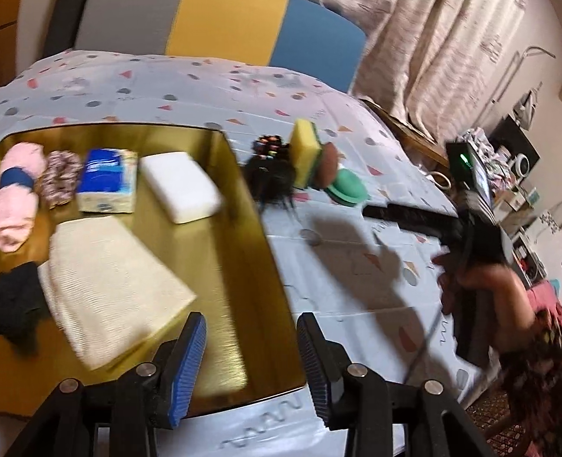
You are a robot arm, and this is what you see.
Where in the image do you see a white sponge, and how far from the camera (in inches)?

(181, 185), 9.5 inches

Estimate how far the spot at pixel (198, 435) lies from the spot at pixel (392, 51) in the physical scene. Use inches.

54.8 inches

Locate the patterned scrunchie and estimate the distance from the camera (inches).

(59, 176), 7.4 inches

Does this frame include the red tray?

No

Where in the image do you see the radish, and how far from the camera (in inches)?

The camera can't see the radish from here.

